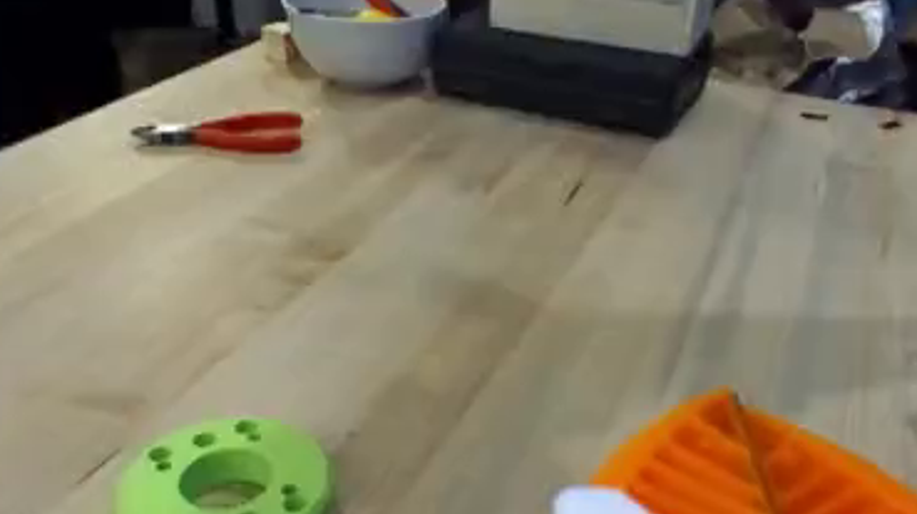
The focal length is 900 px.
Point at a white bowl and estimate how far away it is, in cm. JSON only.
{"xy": [366, 28], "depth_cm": 78.9}
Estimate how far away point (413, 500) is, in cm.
40.8
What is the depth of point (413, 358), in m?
0.50
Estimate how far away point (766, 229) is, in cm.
66.0
